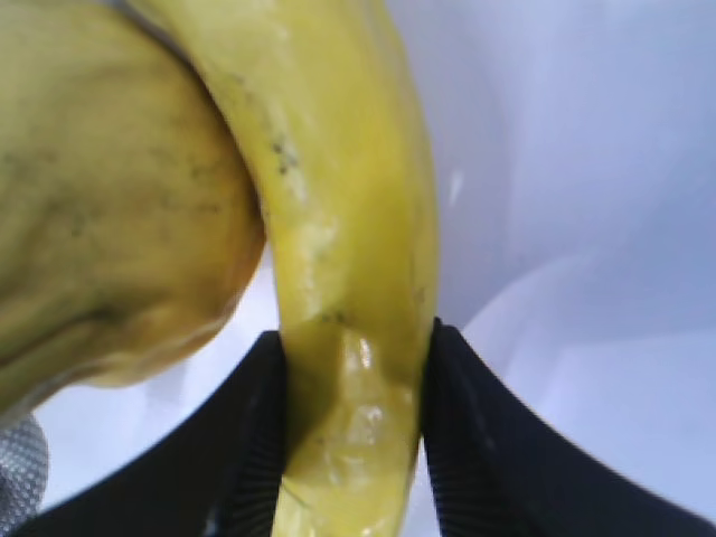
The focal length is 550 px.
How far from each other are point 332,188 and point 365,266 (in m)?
0.01

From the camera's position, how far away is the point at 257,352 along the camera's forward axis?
103 millimetres

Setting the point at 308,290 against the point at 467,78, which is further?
the point at 467,78

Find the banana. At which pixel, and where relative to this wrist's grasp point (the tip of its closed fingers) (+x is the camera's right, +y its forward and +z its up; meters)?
(352, 280), offset (0.000, -0.031, 0.020)

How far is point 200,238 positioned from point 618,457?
0.397ft

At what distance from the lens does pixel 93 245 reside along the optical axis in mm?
83

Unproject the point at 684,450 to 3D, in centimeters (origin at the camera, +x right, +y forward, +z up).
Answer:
(8.2, 14.0, -5.1)

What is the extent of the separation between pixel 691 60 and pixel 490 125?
0.04 metres

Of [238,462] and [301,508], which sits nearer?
[238,462]

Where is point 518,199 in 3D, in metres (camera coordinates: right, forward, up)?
(0.037, 0.128, 0.011)

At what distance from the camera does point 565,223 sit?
0.419ft

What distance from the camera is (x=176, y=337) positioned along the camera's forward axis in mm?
94

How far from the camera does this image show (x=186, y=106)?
0.305 feet

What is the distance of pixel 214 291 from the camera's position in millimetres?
97

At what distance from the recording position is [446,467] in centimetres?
9.5

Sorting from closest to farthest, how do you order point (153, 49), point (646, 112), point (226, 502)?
point (226, 502)
point (153, 49)
point (646, 112)

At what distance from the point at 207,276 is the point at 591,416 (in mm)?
105

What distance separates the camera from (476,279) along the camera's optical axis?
13.6 cm
